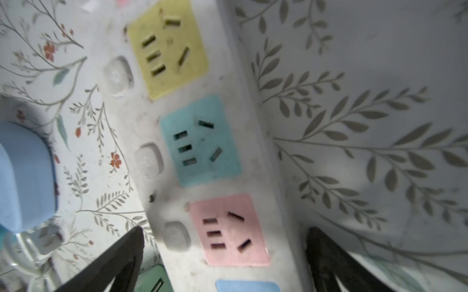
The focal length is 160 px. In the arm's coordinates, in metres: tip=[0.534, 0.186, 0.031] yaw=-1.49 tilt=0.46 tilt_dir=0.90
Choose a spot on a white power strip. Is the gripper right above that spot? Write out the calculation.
White power strip: pixel (248, 177)
Going straight down, the gripper lands at: (223, 235)
Offset right in the picture ≈ 0.016 m
Offset up in the picture ≈ 0.040 m
Picture right, in the arm's axes = (cos(yaw), sin(yaw)) = (cos(-1.49), sin(-1.49)) = (0.081, -0.997)
Picture up, in the arm's axes = (-sin(yaw), cos(yaw)) = (0.997, 0.081)
Move = offset right · picture right + offset up · picture up = 0.016 · (0.081, -0.997) + 0.040 · (0.997, 0.081) = (0.041, -0.013) m
New position = tip + move = (0.534, 0.186) + (0.041, -0.013) = (0.575, 0.173) m
Distance to move = √(0.041² + (-0.013)²) = 0.043 m
Lined up (within 0.02 m)? 0.043 ≥ 0.02, so no
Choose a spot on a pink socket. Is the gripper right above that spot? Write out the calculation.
Pink socket: pixel (229, 229)
Going straight down, the gripper lands at: (223, 235)
Offset right in the picture ≈ 0.008 m
Offset up in the picture ≈ 0.015 m
Picture right, in the arm's axes = (cos(yaw), sin(yaw)) = (cos(-1.49), sin(-1.49)) = (0.081, -0.997)
Picture up, in the arm's axes = (-sin(yaw), cos(yaw)) = (0.997, 0.081)
Move = offset right · picture right + offset up · picture up = 0.008 · (0.081, -0.997) + 0.015 · (0.997, 0.081) = (0.016, -0.007) m
New position = tip + move = (0.534, 0.186) + (0.016, -0.007) = (0.550, 0.179) m
Distance to move = √(0.016² + (-0.007)²) = 0.017 m
Lined up (within 0.02 m)? 0.017 < 0.02, so yes
